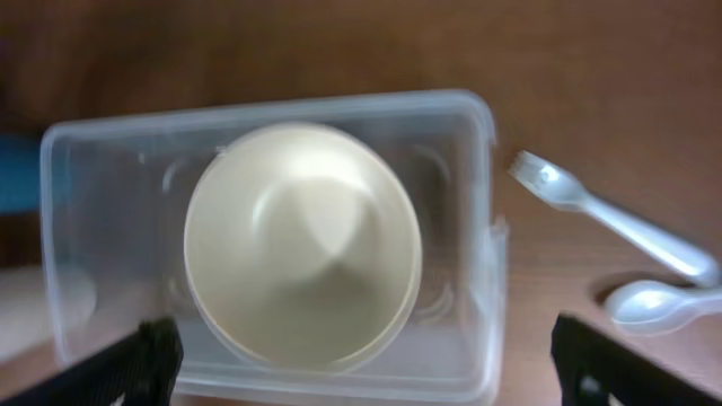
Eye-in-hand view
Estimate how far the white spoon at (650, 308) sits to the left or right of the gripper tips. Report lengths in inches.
My estimate is 9 in right.
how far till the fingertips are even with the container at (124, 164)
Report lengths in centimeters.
Something like 24 cm.
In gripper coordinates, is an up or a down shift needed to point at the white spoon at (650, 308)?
It's down.
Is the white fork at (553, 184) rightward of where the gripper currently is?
Yes
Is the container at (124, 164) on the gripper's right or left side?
The answer is left.
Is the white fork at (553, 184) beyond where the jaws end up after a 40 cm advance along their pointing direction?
No
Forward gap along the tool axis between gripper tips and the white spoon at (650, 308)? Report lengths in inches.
Something like 6 in.
